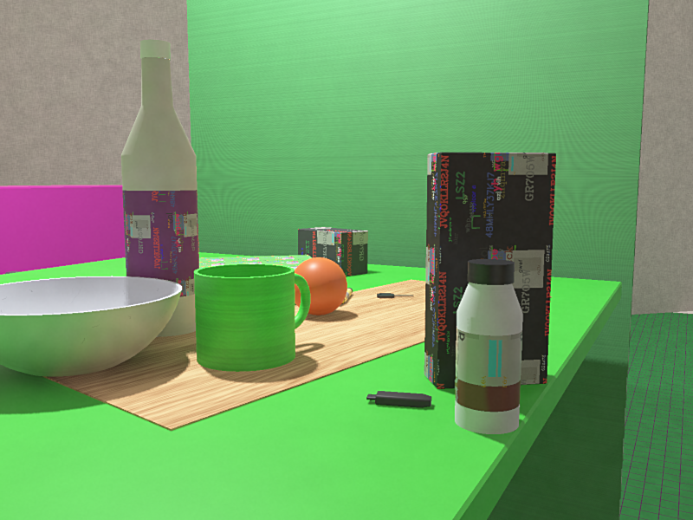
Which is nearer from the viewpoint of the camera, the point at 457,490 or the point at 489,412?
the point at 457,490

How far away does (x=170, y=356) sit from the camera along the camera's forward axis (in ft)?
1.935

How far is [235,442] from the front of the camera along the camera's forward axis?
40.1 centimetres

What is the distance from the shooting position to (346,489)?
0.341m

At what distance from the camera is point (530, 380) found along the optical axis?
0.513 metres

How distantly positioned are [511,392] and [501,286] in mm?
69

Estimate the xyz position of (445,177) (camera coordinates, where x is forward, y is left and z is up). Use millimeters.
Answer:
(482, -74, 62)

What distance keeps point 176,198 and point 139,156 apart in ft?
0.178

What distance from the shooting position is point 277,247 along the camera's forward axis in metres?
1.428

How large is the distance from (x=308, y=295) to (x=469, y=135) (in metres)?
0.676

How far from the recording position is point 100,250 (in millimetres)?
2228

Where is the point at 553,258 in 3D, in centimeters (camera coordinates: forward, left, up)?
(114.9, -37.1, 0.2)

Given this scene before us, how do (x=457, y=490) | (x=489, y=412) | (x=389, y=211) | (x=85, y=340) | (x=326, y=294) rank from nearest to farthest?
(x=457, y=490)
(x=489, y=412)
(x=85, y=340)
(x=326, y=294)
(x=389, y=211)

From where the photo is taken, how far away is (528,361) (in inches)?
20.11

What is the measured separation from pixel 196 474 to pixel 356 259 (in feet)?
2.457

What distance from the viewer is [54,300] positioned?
635mm

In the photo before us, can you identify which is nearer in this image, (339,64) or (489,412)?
(489,412)

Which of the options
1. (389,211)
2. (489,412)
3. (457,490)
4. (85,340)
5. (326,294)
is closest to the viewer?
(457,490)

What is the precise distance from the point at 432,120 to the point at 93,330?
34.57 inches

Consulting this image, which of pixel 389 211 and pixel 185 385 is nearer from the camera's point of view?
pixel 185 385

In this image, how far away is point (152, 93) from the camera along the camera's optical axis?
2.145ft

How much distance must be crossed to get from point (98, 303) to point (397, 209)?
74.0cm

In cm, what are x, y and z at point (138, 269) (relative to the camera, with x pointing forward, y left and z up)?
(65.7, 21.3, -0.9)
